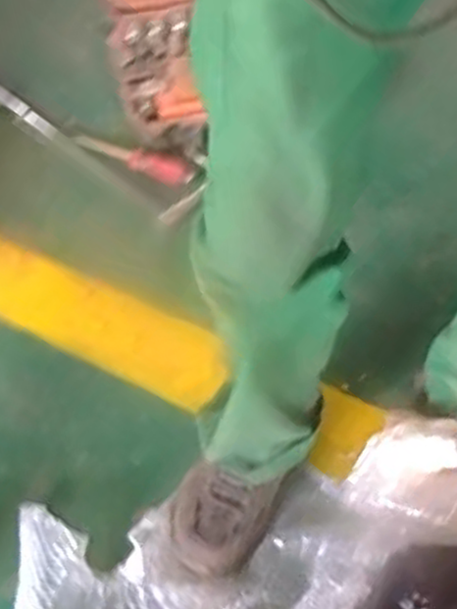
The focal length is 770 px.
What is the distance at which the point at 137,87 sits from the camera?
127.1 centimetres

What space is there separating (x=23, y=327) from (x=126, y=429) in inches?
8.08

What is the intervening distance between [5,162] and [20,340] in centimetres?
34.1

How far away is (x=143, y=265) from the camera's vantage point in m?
1.105

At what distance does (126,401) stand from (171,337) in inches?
4.13

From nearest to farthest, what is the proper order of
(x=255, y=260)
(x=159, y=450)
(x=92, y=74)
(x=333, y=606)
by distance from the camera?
(x=255, y=260)
(x=333, y=606)
(x=159, y=450)
(x=92, y=74)

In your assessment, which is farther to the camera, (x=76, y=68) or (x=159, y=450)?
(x=76, y=68)

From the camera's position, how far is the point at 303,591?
2.674 feet

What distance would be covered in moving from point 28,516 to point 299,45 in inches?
24.87

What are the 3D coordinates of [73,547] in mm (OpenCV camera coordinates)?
(-176, 277, 870)

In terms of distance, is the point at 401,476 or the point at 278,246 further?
the point at 401,476

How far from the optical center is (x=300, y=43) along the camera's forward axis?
0.493 metres

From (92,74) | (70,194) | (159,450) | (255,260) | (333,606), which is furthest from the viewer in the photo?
(92,74)

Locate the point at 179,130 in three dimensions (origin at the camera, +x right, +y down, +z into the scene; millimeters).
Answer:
(-72, -263, 1220)

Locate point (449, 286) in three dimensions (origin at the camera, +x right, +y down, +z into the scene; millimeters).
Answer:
(303, -24, 1044)

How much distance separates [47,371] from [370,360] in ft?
1.402

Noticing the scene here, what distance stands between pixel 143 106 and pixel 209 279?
70.5 cm

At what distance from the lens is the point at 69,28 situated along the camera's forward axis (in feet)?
4.528

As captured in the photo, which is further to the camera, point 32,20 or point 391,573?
point 32,20

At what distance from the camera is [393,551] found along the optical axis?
2.624 feet

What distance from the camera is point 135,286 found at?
1.090m

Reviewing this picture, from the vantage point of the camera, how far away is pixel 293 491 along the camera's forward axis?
89.6 cm

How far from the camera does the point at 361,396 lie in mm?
996
